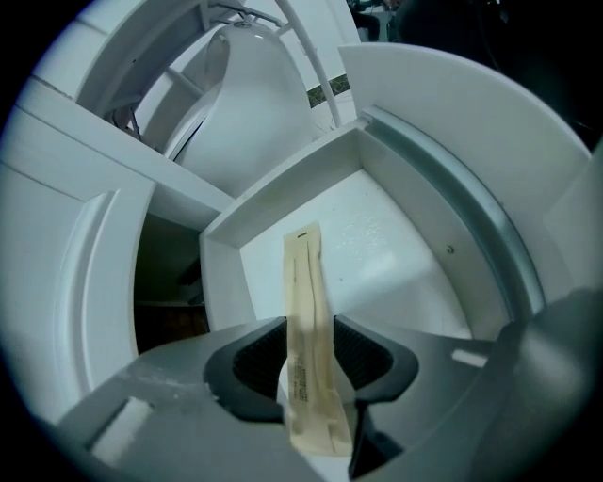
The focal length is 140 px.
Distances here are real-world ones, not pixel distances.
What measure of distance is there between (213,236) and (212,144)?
37.3cm

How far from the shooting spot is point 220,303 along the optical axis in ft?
0.442

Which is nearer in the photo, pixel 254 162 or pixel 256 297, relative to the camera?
pixel 256 297

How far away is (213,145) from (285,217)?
0.398m

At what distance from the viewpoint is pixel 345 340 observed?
0.286 feet

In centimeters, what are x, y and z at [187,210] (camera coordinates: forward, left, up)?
(15.7, 15.6, 4.4)

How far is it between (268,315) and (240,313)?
33 mm

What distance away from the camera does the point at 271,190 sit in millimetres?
158

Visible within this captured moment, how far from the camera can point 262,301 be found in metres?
0.165

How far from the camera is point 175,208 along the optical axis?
0.146 m

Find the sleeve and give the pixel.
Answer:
[305, 301]

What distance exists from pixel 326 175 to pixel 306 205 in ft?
0.152

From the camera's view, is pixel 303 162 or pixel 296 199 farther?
pixel 296 199

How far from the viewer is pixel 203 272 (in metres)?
0.143

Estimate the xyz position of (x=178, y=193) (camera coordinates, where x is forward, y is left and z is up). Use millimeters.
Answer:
(134, 151, 60)

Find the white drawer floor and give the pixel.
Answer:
(378,254)

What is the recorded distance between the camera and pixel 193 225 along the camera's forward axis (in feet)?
0.590

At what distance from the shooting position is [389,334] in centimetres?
6.4

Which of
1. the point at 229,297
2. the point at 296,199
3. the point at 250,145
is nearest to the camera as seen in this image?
the point at 229,297
